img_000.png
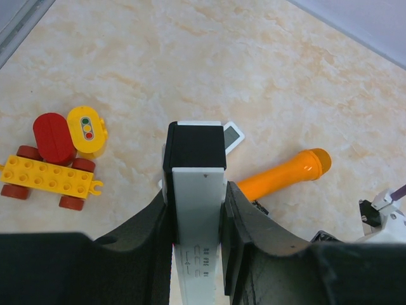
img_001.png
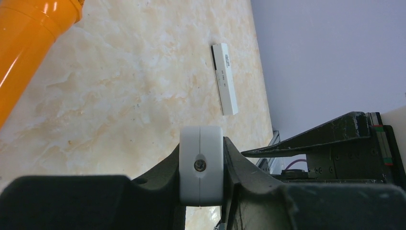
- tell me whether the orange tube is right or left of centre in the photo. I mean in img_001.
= left
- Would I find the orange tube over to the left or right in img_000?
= right
